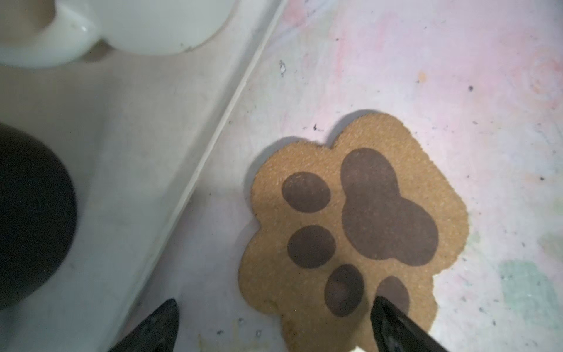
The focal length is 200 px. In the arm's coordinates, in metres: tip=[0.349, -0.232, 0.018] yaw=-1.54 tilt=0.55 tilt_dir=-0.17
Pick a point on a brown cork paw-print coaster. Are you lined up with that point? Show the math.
Brown cork paw-print coaster: at (360, 210)
Spot straight below the gripper: (274, 295)
Offset right in the image ≈ 0.046 m
Offset up in the image ≈ 0.039 m
Image right, in the arm's axes = (cos(yaw), sin(yaw)) = (cos(-1.54), sin(-1.54)) = (0.031, -1.000)
Image up, in the arm's axes = (-sin(yaw), cos(yaw)) = (1.000, 0.031)
Move = offset right × image right + offset up × image up = 0.046 × (0.031, -1.000) + 0.039 × (1.000, 0.031) = (0.040, -0.045) m
Goal = tip + move = (0.349, -0.232) + (0.040, -0.045) = (0.389, -0.277) m
Length of the move = √(0.040² + (-0.045)²) = 0.060 m
Lined up (within 0.02 m)? 0.060 ≥ 0.02, so no
